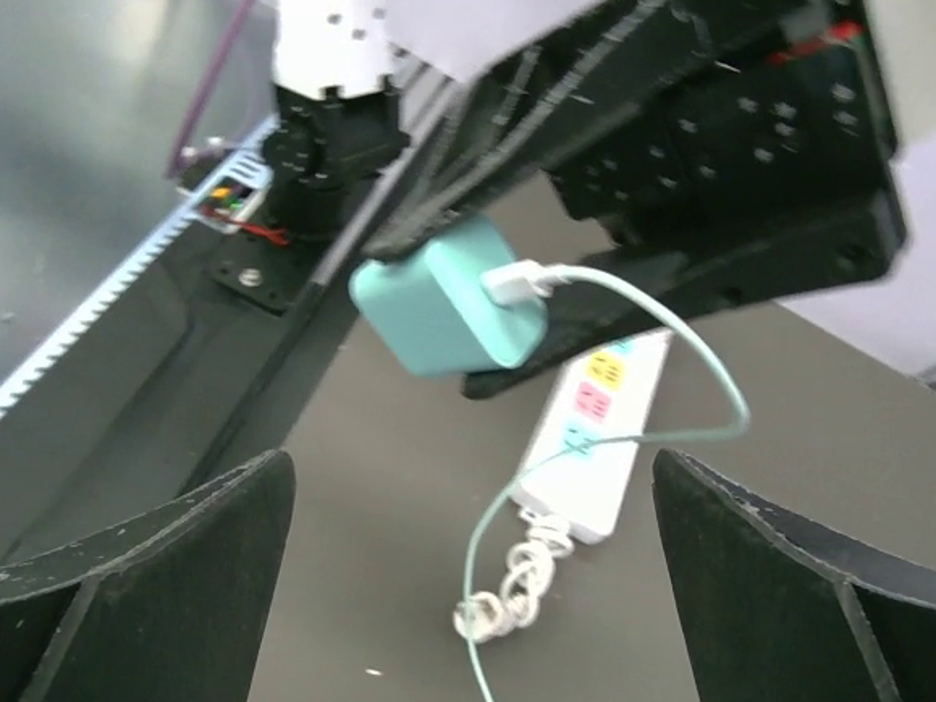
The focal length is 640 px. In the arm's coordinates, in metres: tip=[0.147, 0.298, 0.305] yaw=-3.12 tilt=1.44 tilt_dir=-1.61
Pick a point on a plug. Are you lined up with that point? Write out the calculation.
Plug: at (443, 303)
Going straight down, the gripper lands at: (287, 657)
Gap right in the image ≈ -0.010 m, ignoring height (the point only appears right of the landing spot because of the viewpoint)
Gap up in the image ≈ 0.045 m
Image right, in the arm's axes = (cos(yaw), sin(yaw)) = (cos(-3.12), sin(-3.12)) = (-1.000, -0.022)
Image up, in the arm's axes = (-sin(yaw), cos(yaw)) = (0.022, -1.000)
Move = gap right × image right + gap up × image up = -0.010 × (-1.000, -0.022) + 0.045 × (0.022, -1.000) = (0.011, -0.045) m
Target = tip + move = (0.147, 0.298) + (0.011, -0.045) = (0.158, 0.253) m
Length of the move = √(0.011² + (-0.045)²) = 0.046 m
Lined up (within 0.02 m)? 0.046 ≥ 0.02, so no
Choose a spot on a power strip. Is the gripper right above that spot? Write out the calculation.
Power strip: at (597, 432)
Going straight down, the gripper lands at: (287, 657)
Gap right in the image ≈ 0.212 m
Gap up in the image ≈ 0.176 m
Image right, in the arm's axes = (cos(yaw), sin(yaw)) = (cos(-3.12), sin(-3.12)) = (-1.000, -0.022)
Image up, in the arm's axes = (-sin(yaw), cos(yaw)) = (0.022, -1.000)
Move = gap right × image right + gap up × image up = 0.212 × (-1.000, -0.022) + 0.176 × (0.022, -1.000) = (-0.208, -0.181) m
Target = tip + move = (0.147, 0.298) + (-0.208, -0.181) = (-0.061, 0.117) m
Length of the move = √((-0.208)² + (-0.181)²) = 0.276 m
Lined up (within 0.02 m)? 0.276 ≥ 0.02, so no
